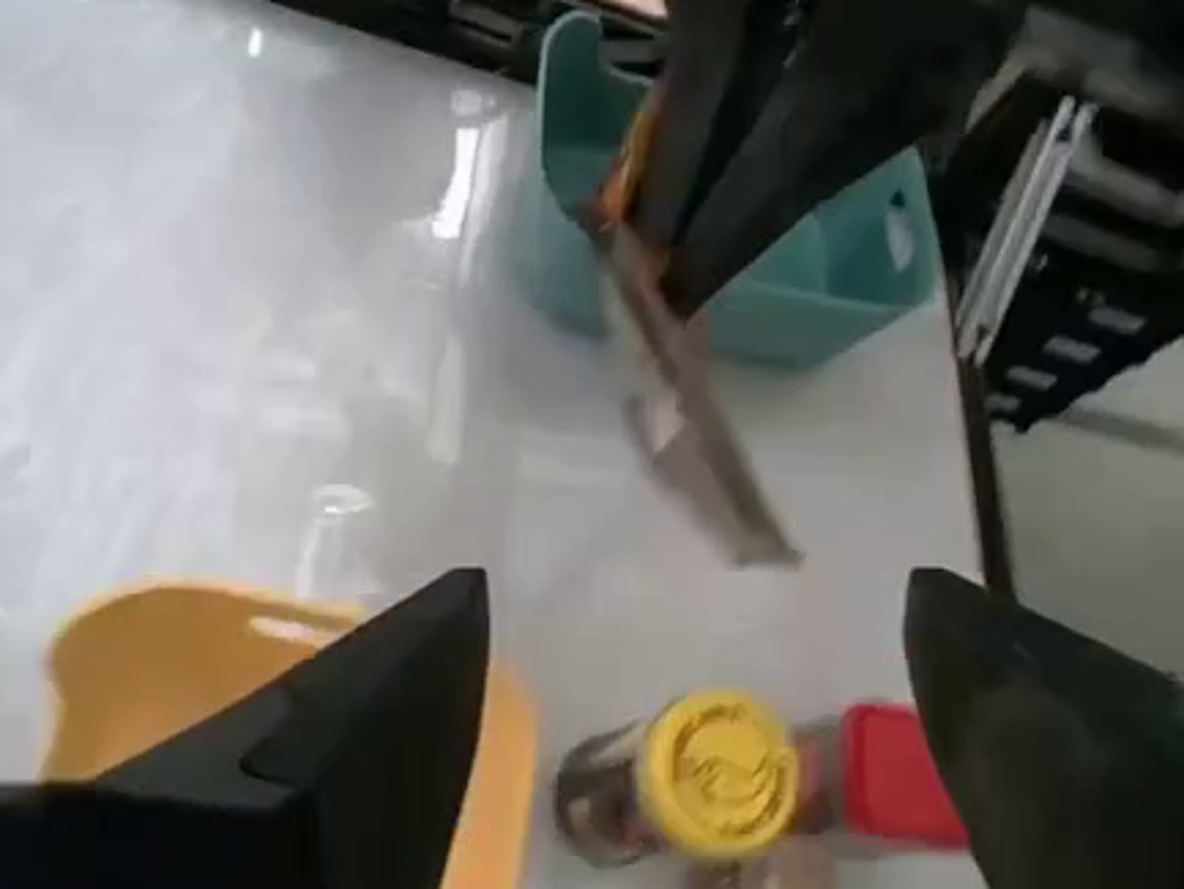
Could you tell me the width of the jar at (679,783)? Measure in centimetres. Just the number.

4.2

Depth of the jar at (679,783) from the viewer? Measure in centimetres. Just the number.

26.2

